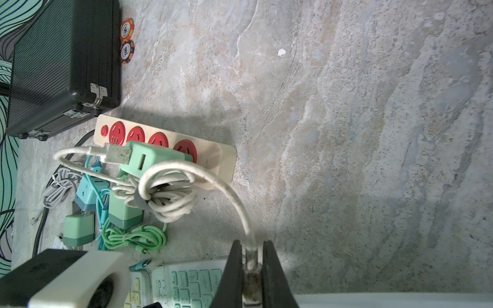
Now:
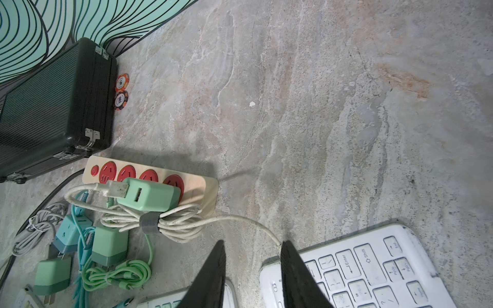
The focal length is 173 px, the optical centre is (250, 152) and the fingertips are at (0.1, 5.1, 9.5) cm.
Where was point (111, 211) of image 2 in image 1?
[114, 179]
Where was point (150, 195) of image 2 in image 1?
[155, 163]
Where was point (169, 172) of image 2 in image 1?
[180, 136]
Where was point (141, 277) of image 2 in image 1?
[156, 243]
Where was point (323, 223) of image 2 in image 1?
[369, 210]
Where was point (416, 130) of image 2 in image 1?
out of view
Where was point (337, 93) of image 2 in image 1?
[411, 31]
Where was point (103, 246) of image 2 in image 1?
[117, 209]
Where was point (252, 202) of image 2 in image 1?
[276, 177]
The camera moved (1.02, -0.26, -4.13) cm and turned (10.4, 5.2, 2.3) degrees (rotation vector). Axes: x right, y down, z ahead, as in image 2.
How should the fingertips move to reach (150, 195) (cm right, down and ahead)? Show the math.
Match in image 1: (155, 163)
Lens distortion: small
With the camera's turn undone = (155, 163) rotated by (-10.4, -5.2, -2.3) degrees = (131, 201)
Disparity in x = 131 − 150 = -19 px
Pixels from centre = 131 − 250 = -119 px
Depth = (focal length × move right − pixels from centre × move ahead) ÷ disparity = (173 × 1.02 − (-119) × (-4.13)) ÷ (-19) = (176.46 − 491.47) ÷ (-19) = -315.01 ÷ (-19) = 16.6 cm
Right of the camera ≈ -9.7 cm
Down from the camera ≈ 3.9 cm
Offset = (right, down, depth) − fingertips = (-9.7, 3.9, 16.6) − (0.1, 5.1, 9.5) = (-9.8, -1.2, 7.1) cm
Between the fingers? no
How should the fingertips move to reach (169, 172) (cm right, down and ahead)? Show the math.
Match in image 1: (180, 136)
Lens distortion: small
With the camera's turn undone = (180, 136) rotated by (-10.4, -5.2, -2.3) degrees = (161, 171)
Disparity in x = 161 − 169 = -8 px, too small to triangulate
Estimated depth ≈ 23.0 cm
Right of the camera ≈ -10.8 cm
Down from the camera ≈ 2.5 cm
Offset = (right, down, depth) − fingertips = (-10.8, 2.5, 23.0) − (0.1, 5.1, 9.5) = (-10.9, -2.6, 13.5) cm
Between the fingers? no
